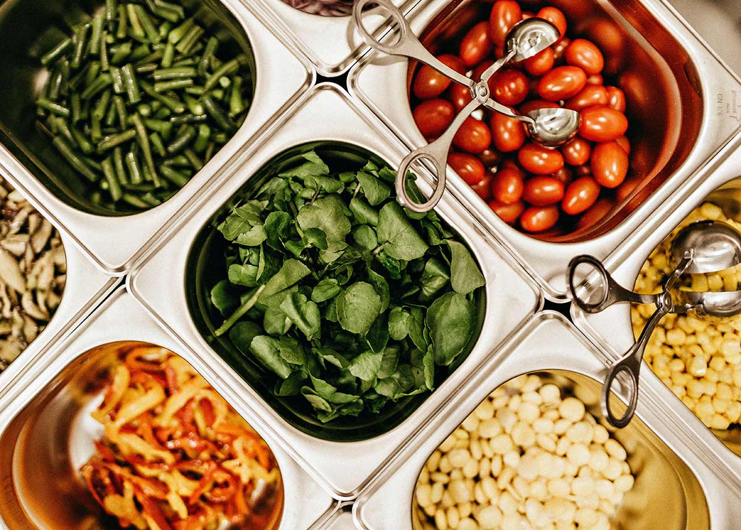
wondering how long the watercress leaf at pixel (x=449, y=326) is 4.2cm
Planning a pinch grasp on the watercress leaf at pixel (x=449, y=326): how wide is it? 2.7cm
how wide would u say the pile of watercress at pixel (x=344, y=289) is 15.3cm
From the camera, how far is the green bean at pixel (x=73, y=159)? 46.9cm
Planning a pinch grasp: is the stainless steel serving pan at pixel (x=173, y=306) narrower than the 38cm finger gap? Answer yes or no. yes
